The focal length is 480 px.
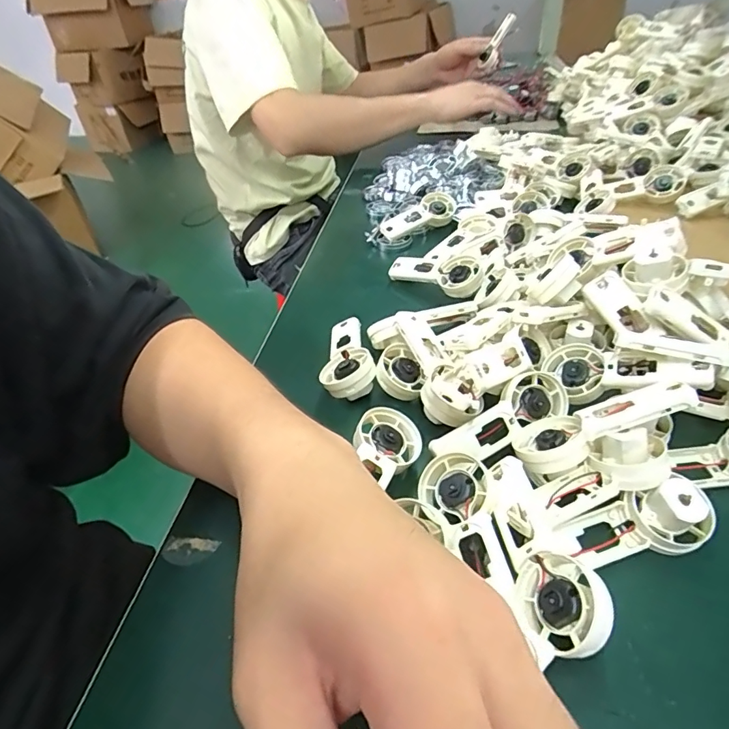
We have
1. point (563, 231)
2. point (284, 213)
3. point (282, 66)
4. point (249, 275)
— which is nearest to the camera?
point (563, 231)

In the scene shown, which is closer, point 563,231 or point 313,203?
point 563,231

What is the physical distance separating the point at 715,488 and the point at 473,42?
3.196 feet

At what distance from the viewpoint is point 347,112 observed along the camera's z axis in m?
0.71

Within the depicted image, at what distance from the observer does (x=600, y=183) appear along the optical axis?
0.54m

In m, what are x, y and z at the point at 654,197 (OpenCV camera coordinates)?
(0.314, -0.180, 0.515)

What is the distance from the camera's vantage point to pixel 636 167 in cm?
56.2

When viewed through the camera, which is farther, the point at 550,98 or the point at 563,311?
the point at 550,98

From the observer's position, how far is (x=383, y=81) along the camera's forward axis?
3.743 feet

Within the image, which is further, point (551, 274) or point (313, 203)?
point (313, 203)

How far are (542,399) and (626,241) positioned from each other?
0.16m

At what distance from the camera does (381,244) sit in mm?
542

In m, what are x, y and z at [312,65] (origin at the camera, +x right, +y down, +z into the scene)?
(-0.109, -0.619, 0.985)

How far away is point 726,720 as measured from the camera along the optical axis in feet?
0.61

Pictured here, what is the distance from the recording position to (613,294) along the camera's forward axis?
329mm

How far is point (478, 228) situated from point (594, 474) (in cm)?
33.6

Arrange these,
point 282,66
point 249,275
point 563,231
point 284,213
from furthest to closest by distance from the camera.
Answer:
point 249,275, point 284,213, point 282,66, point 563,231

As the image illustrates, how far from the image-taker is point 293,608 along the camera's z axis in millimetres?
117

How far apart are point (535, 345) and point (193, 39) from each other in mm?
819

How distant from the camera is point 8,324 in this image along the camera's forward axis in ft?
0.79

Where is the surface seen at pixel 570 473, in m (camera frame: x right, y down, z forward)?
(0.113, 0.060, 0.259)

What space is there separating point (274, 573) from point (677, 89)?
2.489 feet

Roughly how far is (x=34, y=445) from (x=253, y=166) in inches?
32.53
